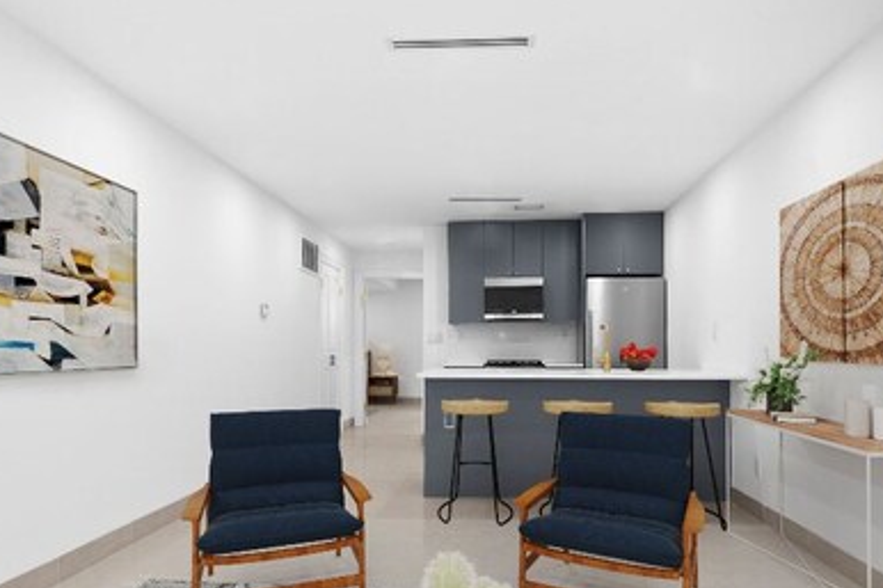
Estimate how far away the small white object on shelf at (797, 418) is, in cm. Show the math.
Opposite edges: (772, 417), (818, 419)
Real size ≈ 25.1 cm
Apparent size = √((818 - 772)² + (419 - 417)²) = 46 px
Focal length ≈ 630 px
Distance = focal length · real size / apparent size = 630 · 25.1 / 46 = 343.8 cm
